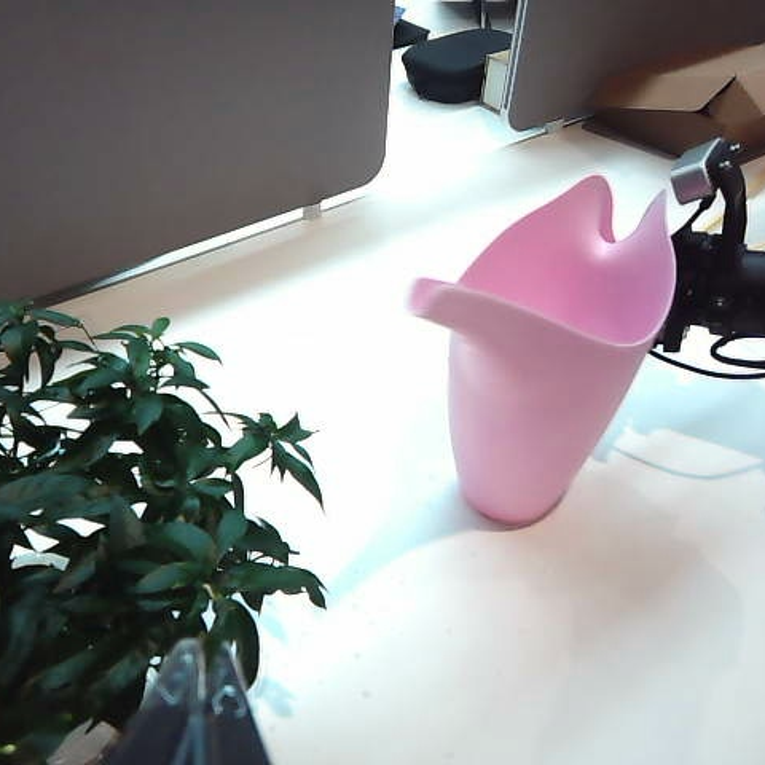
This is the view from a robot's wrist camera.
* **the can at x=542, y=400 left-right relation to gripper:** Right
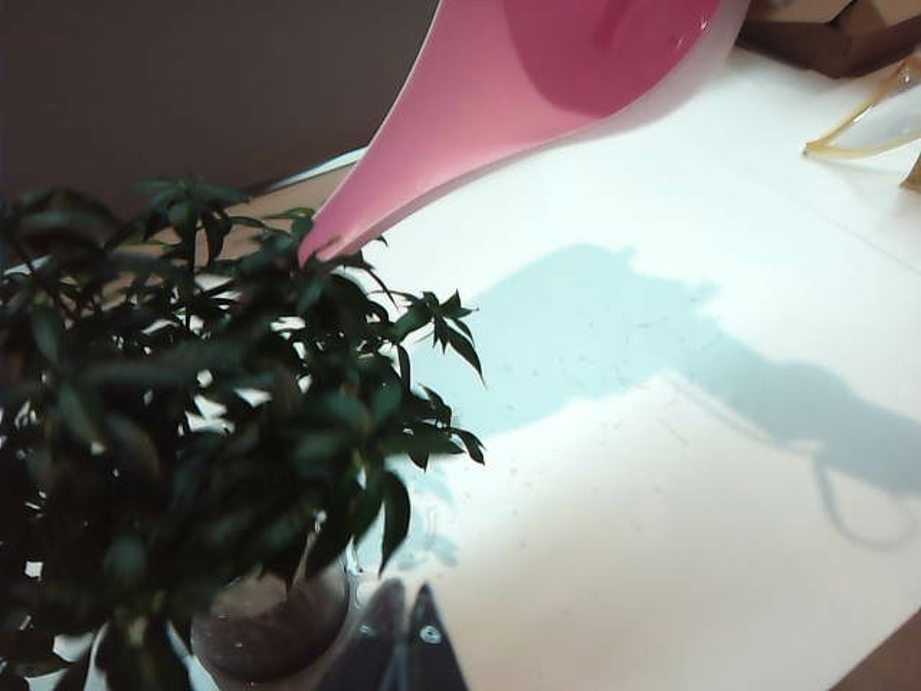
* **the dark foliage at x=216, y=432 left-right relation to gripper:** Left
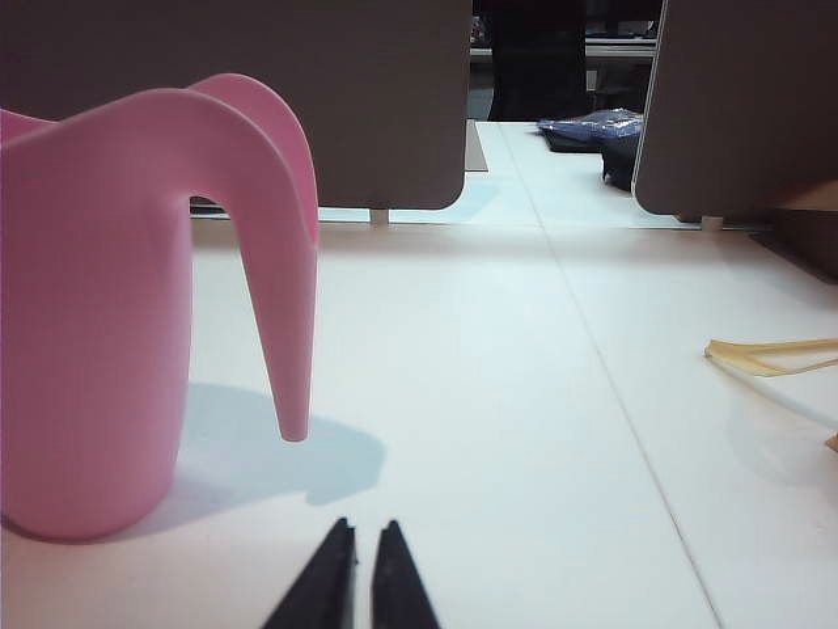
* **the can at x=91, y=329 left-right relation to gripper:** Left
